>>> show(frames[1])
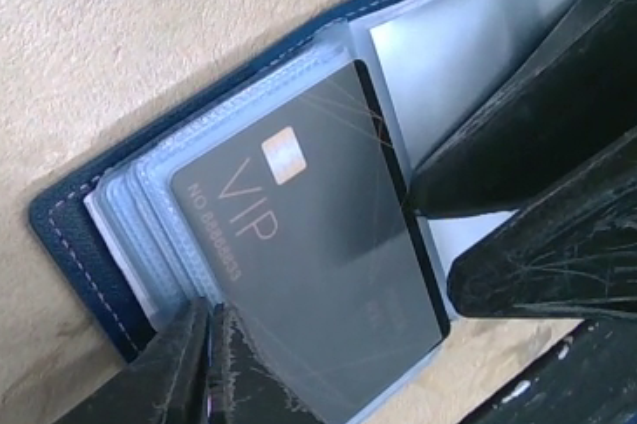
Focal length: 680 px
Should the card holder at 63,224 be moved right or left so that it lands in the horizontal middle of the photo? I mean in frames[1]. right
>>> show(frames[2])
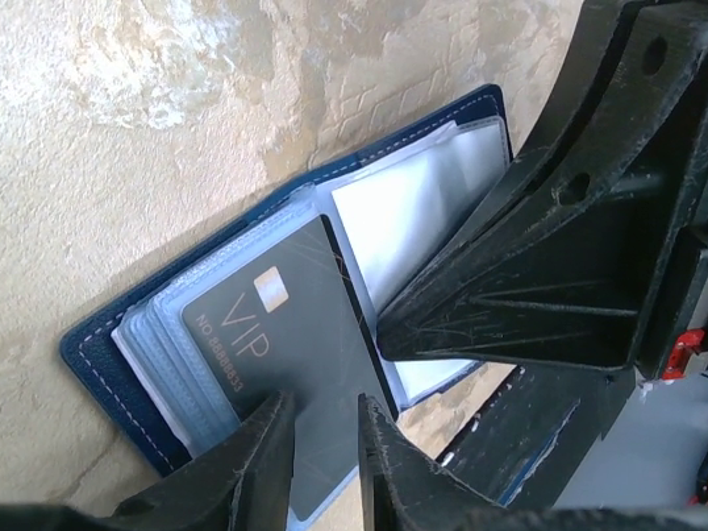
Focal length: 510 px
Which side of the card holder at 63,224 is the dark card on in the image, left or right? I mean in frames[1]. right
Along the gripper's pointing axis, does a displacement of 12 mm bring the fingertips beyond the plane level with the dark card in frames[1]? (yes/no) no
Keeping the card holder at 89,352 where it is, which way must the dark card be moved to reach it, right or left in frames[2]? left
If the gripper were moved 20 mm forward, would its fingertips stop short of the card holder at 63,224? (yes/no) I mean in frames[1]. no
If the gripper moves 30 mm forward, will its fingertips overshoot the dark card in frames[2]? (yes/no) yes
